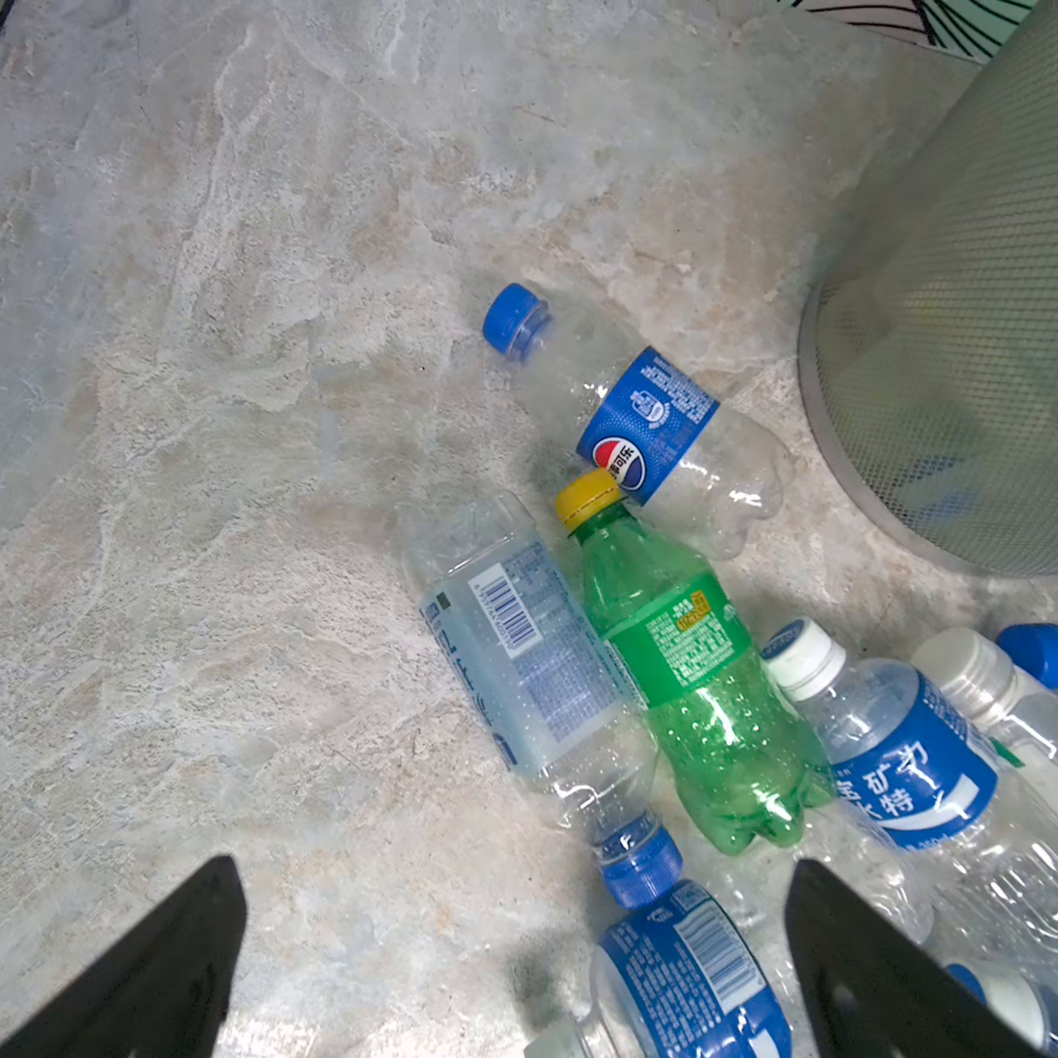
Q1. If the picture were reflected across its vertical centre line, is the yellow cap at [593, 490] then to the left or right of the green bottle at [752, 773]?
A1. Right

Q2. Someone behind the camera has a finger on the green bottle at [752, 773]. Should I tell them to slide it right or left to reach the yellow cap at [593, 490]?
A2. Left

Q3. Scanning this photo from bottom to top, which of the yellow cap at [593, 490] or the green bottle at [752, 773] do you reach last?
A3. The yellow cap

